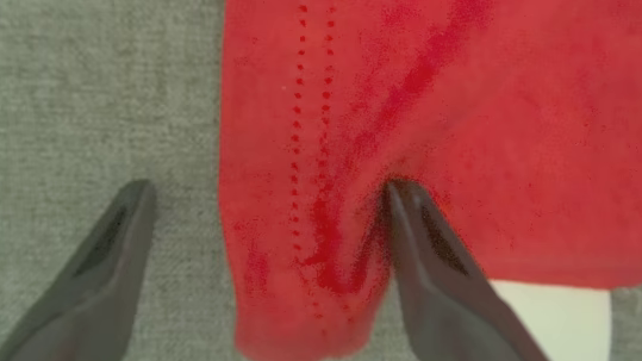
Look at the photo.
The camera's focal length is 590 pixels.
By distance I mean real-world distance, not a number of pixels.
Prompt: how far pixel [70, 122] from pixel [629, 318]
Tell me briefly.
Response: Around 0.108 m, point to point.

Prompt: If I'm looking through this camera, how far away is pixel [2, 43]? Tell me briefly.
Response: About 0.086 m from the camera.

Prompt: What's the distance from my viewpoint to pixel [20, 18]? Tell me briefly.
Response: Around 0.086 m.

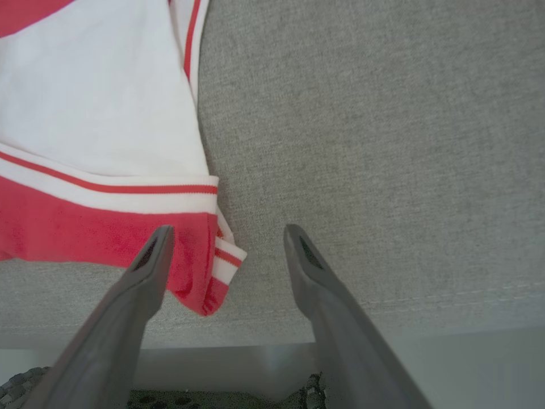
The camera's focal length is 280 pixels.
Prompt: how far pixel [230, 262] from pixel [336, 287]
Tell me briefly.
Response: Around 0.060 m, point to point.

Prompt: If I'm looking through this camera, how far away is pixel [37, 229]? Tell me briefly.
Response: About 0.131 m from the camera.

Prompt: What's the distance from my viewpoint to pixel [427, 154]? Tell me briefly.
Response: Around 0.120 m.

